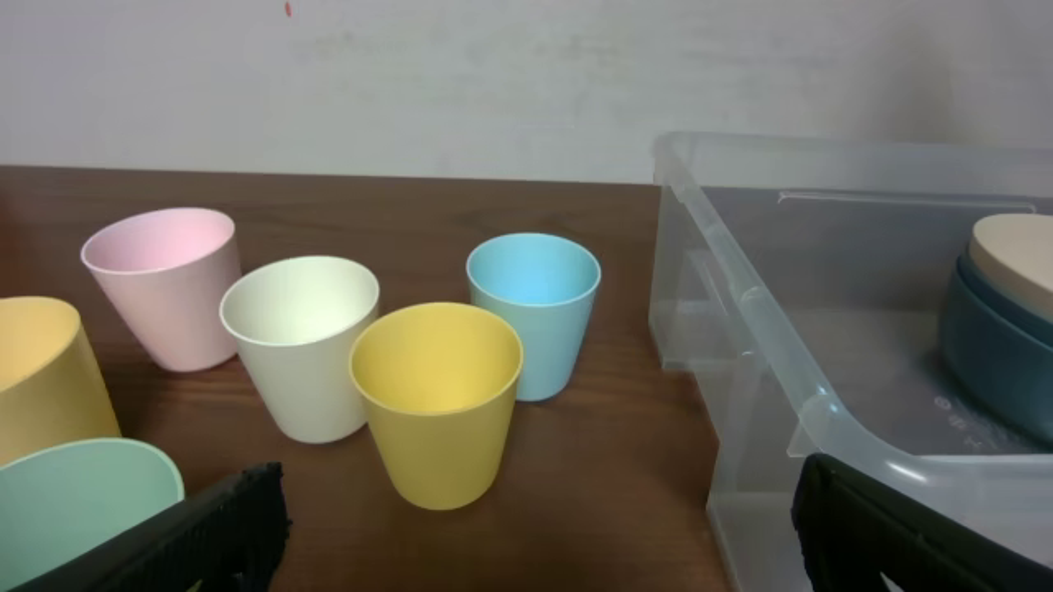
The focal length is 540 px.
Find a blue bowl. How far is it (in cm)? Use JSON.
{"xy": [999, 360], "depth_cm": 30.6}
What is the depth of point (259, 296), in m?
0.29
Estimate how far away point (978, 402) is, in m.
0.33
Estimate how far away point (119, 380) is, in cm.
33.0
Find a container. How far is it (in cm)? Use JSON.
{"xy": [816, 229], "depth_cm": 37.6}
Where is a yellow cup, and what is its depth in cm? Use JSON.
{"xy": [436, 356], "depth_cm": 27.9}
